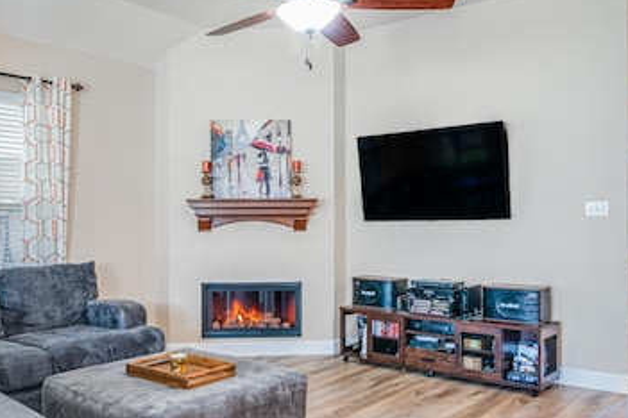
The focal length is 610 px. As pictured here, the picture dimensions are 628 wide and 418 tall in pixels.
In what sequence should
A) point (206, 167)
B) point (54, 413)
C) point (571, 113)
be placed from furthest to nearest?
point (206, 167) → point (571, 113) → point (54, 413)

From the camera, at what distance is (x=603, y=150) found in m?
4.40

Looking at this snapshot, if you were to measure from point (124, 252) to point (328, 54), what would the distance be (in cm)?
253

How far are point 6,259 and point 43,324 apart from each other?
0.78 metres

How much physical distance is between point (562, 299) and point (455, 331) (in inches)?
31.5

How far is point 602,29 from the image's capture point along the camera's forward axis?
439 centimetres

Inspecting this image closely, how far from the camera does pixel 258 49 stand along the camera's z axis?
18.0 feet

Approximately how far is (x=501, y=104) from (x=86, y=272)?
341 cm

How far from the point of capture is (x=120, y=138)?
523 centimetres

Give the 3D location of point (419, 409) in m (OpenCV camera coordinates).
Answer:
(0.65, 1.25, 3.92)

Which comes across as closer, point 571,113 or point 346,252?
point 571,113

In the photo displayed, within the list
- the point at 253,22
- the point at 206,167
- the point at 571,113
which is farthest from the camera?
the point at 206,167

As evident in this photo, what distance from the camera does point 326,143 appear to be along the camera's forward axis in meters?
5.54

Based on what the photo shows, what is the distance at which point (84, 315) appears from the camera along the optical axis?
14.0 ft

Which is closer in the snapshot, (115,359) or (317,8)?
(317,8)

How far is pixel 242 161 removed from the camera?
5425 millimetres

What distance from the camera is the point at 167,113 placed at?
5.40 metres

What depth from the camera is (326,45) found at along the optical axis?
5510mm

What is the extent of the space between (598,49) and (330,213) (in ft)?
8.09

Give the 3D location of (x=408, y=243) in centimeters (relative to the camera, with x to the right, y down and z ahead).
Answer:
(80, 29, 531)

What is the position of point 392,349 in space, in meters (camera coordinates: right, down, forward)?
(0.62, 1.11, 4.95)

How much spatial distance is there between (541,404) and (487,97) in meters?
2.30

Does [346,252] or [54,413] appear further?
[346,252]
